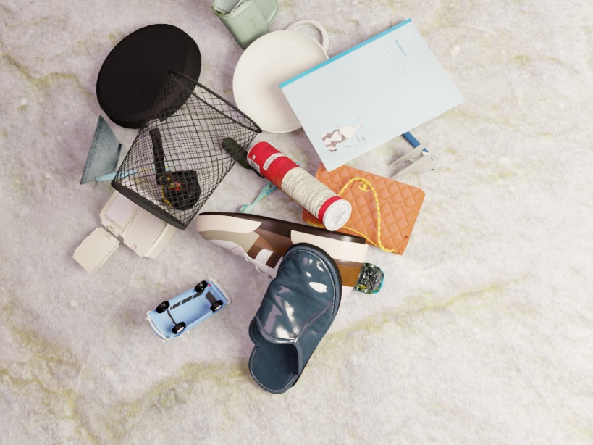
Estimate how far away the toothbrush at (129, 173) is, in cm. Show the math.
Opposite edges: (95, 180), (154, 167)
Actual span across the line of sight ≈ 11.5 cm
Span in the image = sqrt((154 - 95)^2 + (180 - 167)^2) = 60 px
Focal length ≈ 660 px
Distance from the camera = focal length * actual span / span in the image = 660 * 11.5 / 60 = 126.5 cm
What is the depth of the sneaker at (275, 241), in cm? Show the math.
Opposite edges: (196, 230), (383, 272)
Actual span across the line of sight ≈ 30.5 cm
Span in the image = sqrt((383 - 196)^2 + (272 - 230)^2) = 192 px
Distance from the camera = focal length * actual span / span in the image = 660 * 30.5 / 192 = 104.8 cm
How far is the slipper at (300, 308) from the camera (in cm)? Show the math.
Opposite edges: (327, 253), (260, 387)
Actual span across the line of sight ≈ 22.1 cm
Span in the image = sqrt((327 - 260)^2 + (387 - 253)^2) = 150 px
Distance from the camera = focal length * actual span / span in the image = 660 * 22.1 / 150 = 97.2 cm
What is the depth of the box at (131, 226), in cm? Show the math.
Opposite edges: (134, 202), (89, 272)
Actual span across the line of sight ≈ 15.2 cm
Span in the image = sqrt((134 - 89)^2 + (272 - 202)^2) = 83 px
Distance from the camera = focal length * actual span / span in the image = 660 * 15.2 / 83 = 120.9 cm
